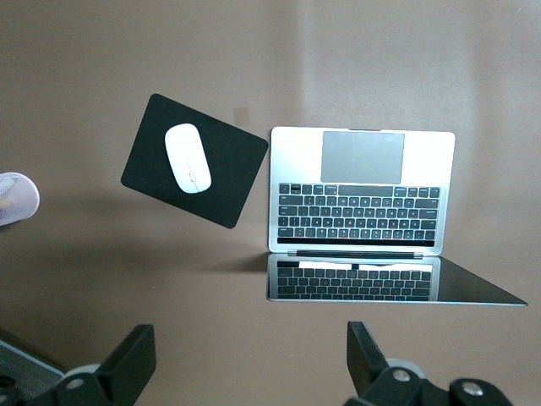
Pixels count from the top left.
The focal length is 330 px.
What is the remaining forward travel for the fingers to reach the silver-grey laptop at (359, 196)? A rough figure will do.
roughly 0.39 m
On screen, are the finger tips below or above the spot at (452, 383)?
above
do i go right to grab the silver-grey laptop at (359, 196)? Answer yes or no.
yes
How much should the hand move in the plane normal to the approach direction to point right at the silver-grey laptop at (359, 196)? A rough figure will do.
right 0.15 m and up 0.04 m
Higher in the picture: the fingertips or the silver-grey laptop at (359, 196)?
the silver-grey laptop at (359, 196)
